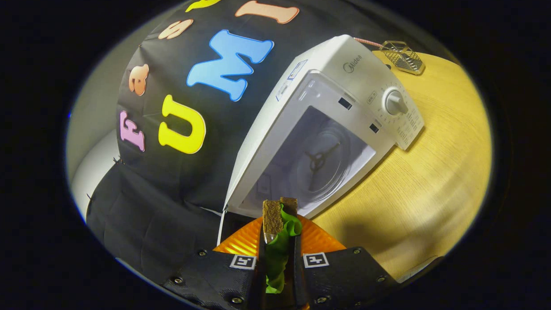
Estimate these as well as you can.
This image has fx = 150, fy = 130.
<question>How far away from the viewer does the spot at pixel <220, 124> sit (m)?</question>
<answer>0.643 m</answer>
<question>Roughly how much farther back than the green lettuce leaf at <278, 254> is the toy sandwich at <275, 216> (m)?</question>
<answer>0.031 m</answer>
<question>In this image, which is closer: the orange ribbed plate at <322, 241> or the white microwave at <347, 78>?</question>
<answer>the orange ribbed plate</answer>
<question>What depth does the camera see the spot at pixel <340, 195> at (m)?</question>
<answer>0.294 m</answer>
<question>Where along the depth axis is the spot at pixel <162, 118>, counting from the camera (m)?</question>
<answer>0.609 m</answer>
